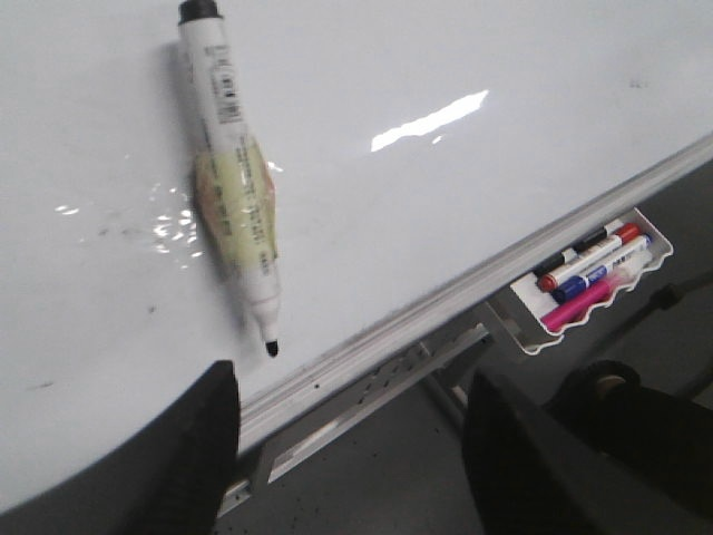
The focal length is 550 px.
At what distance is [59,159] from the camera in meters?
0.188

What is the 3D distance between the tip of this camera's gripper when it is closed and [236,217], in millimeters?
104

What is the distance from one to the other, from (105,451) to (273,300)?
0.082m

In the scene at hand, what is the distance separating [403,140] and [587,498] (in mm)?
213

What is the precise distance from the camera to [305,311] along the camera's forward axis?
0.246m

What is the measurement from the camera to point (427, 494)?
1.094 meters

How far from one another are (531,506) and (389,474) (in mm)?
1102

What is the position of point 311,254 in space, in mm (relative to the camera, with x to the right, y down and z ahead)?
(-20, 4, 244)

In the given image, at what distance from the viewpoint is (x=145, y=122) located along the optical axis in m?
0.201

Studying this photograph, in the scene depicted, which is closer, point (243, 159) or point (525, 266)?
point (243, 159)

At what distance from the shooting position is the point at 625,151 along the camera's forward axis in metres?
0.364

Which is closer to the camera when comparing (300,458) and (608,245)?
(608,245)

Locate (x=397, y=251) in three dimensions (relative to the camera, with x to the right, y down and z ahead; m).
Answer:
(0.020, 0.003, 0.270)

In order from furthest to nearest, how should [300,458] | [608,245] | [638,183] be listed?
1. [300,458]
2. [608,245]
3. [638,183]

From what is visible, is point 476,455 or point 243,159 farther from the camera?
point 243,159

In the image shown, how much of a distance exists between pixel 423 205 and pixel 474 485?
0.182 metres

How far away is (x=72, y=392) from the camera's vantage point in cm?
19.7

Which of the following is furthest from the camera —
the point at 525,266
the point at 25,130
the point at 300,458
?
the point at 300,458

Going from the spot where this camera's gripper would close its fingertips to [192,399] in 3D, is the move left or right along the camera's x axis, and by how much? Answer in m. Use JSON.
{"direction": "left", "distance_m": 0.027}

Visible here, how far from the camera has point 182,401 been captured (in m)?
0.089

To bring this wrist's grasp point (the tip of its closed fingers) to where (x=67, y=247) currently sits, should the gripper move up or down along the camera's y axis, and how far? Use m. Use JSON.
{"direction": "up", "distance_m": 0.032}

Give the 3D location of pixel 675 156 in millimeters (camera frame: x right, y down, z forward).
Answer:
(227, -63, 396)

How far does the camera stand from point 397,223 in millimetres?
268

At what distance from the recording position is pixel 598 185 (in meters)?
0.352

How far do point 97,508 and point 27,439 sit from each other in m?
0.158

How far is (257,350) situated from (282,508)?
907 millimetres

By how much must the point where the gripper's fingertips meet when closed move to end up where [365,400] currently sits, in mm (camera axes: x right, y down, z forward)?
(11, 157, 559)
